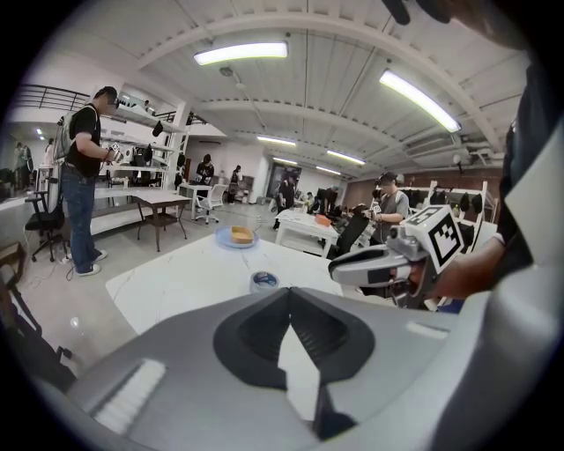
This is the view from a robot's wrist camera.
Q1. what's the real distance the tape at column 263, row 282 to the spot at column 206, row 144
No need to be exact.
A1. Measured point to point, the tape at column 263, row 282 and the spot at column 206, row 144 are 6.3m apart.

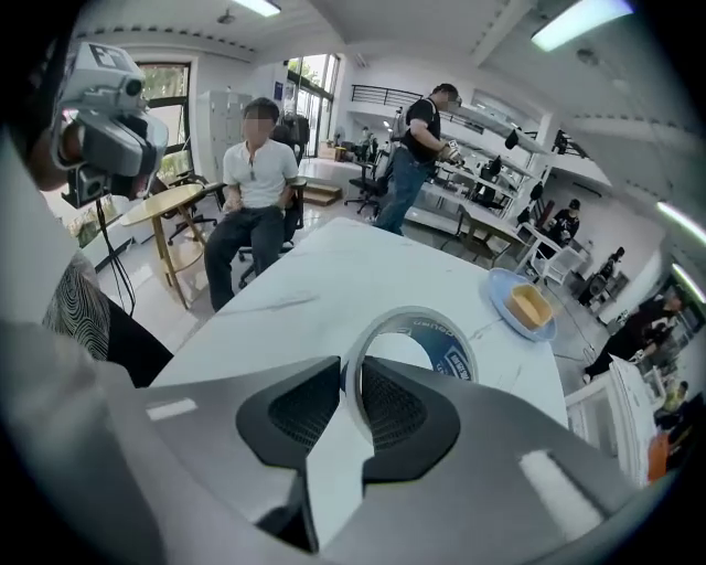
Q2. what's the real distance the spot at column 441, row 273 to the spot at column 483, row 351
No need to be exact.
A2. Measured point to point, the spot at column 441, row 273 and the spot at column 483, row 351 are 0.2m apart.

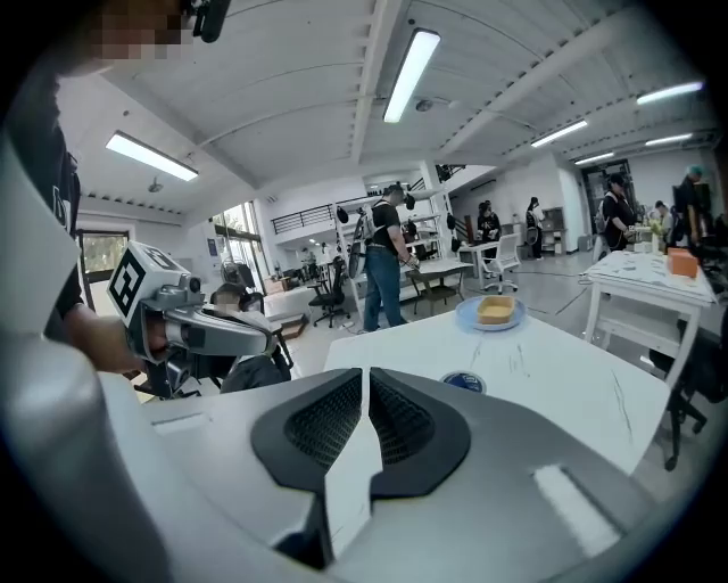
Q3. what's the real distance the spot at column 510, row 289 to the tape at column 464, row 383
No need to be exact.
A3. Measured point to point, the spot at column 510, row 289 and the tape at column 464, row 383 are 2.8m apart.

